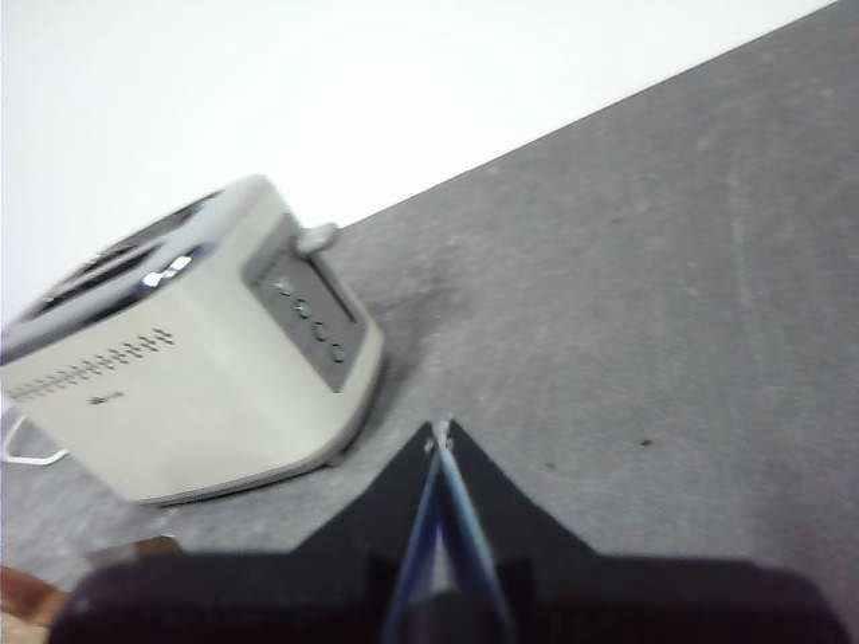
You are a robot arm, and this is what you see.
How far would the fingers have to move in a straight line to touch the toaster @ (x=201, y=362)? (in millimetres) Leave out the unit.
286
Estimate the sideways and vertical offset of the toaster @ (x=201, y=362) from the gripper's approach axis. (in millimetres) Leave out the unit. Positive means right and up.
-145, -86
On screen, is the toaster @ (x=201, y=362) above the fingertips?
yes
